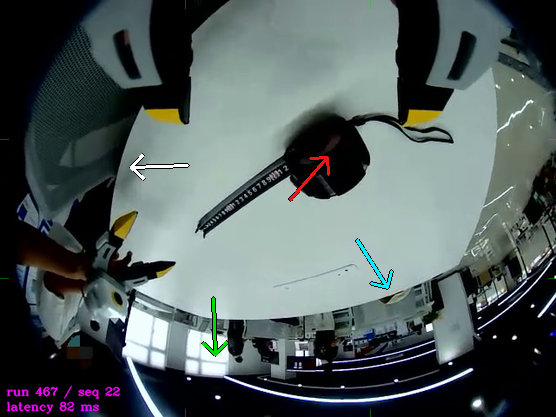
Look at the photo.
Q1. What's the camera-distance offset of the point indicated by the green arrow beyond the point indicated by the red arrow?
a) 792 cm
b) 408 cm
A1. b

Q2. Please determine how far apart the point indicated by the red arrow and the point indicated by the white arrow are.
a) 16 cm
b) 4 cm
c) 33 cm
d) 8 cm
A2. c

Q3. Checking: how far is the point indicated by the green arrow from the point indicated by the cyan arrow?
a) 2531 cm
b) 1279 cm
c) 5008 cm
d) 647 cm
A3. d

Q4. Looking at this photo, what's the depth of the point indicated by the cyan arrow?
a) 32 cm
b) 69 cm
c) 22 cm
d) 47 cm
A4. b

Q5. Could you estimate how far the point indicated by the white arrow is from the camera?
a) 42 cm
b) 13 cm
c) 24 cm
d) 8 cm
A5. c

